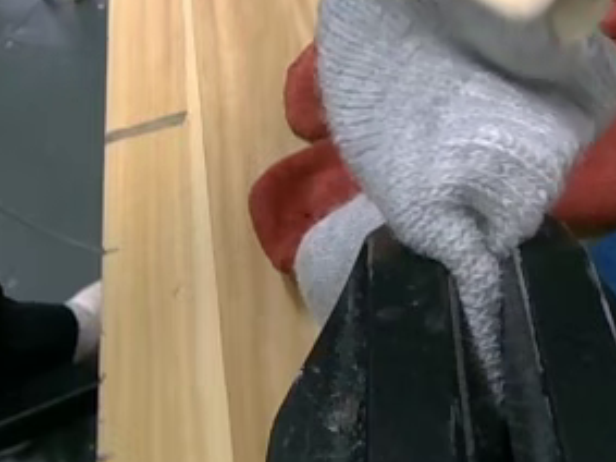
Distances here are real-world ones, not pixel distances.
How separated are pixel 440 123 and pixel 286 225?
0.875 ft

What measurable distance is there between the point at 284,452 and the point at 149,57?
0.424m

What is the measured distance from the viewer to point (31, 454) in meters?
1.110

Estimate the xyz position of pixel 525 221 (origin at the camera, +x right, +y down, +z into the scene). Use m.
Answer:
(0.020, -0.001, 0.078)

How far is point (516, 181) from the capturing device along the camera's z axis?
0.078 metres

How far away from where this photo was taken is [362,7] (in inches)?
3.29

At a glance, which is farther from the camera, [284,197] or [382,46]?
[284,197]

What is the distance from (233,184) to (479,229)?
1.030 feet

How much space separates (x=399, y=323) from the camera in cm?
7.0

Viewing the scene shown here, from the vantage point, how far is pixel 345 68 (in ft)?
0.282

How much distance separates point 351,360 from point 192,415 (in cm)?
26.7

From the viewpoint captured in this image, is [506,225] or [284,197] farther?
[284,197]

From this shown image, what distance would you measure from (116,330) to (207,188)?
7.5 centimetres

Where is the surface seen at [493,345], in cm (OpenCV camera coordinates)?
(1.6, 1.0, 7.4)

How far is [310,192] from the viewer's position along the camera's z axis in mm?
353

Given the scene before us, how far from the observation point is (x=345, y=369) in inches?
2.74

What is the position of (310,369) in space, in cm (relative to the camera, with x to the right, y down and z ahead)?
(0.0, 1.1, 7.2)

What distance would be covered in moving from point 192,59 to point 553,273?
398 millimetres

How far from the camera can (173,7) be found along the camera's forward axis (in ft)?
1.601

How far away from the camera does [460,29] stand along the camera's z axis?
0.078 meters
